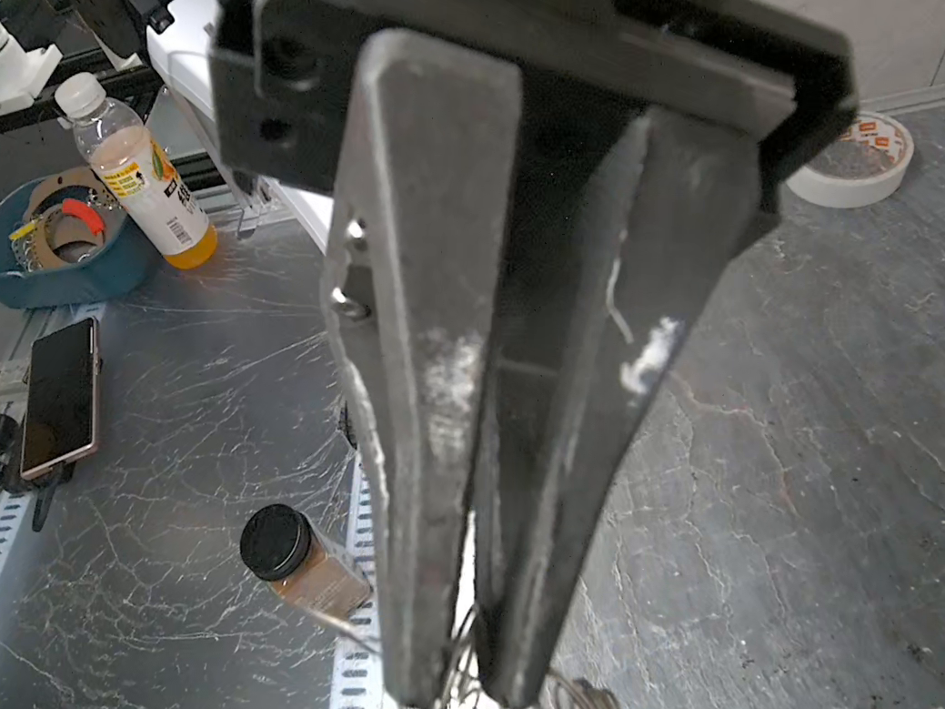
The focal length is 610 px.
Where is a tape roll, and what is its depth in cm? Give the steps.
Pixel: (875, 133)
Edge pixels: (818, 205), (904, 126)
Size in pixels = √((904 − 818)² + (205 − 126)²) = 117 px
True size ≈ 9.5 cm
Depth = focal length × true size / size in pixels = 610 × 9.5 / 117 = 49.5 cm
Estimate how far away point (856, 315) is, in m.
0.467
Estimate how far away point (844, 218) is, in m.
0.515
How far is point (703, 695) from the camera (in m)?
0.367
